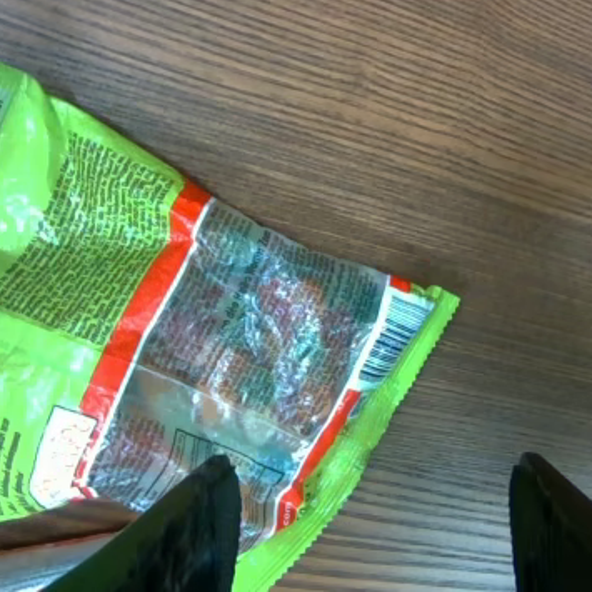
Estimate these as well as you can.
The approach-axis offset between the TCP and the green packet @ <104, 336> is 7cm.
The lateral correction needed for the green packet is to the left.
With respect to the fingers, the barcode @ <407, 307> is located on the right.
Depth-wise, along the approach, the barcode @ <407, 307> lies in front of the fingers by 10cm.
